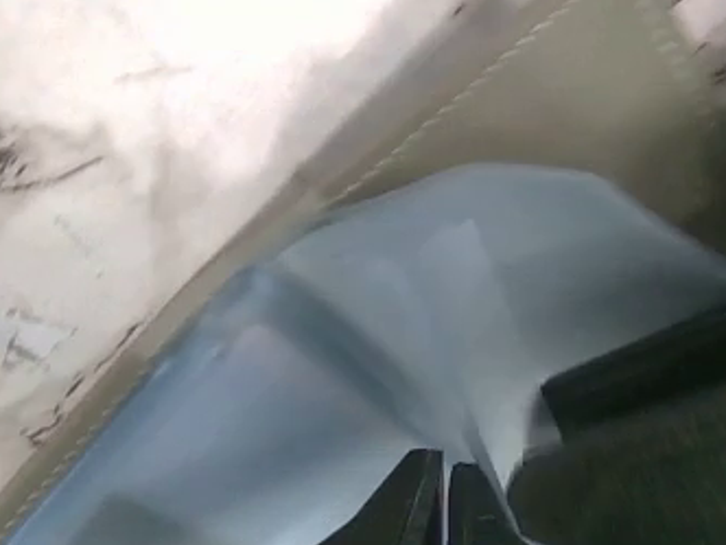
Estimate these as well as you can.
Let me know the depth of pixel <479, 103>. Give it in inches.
It's about 6.1 in away.

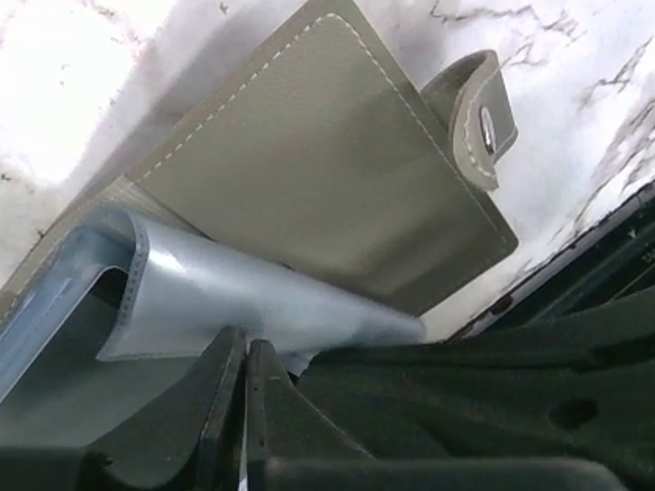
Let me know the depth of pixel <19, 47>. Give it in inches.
It's about 4.7 in away.

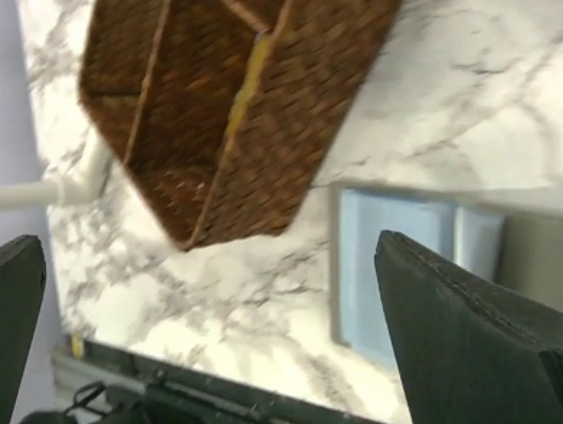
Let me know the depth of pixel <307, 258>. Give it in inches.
It's about 15.1 in away.

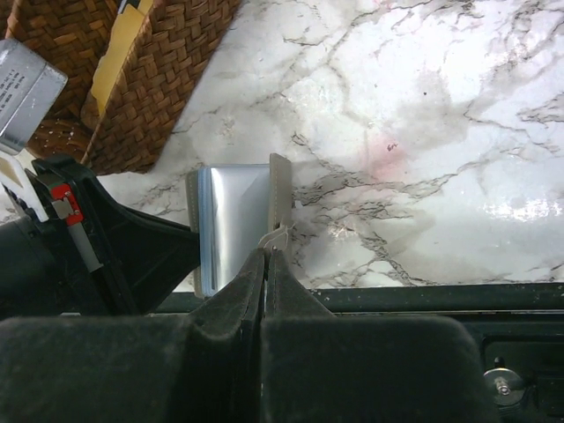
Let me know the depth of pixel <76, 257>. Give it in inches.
It's about 6.6 in away.

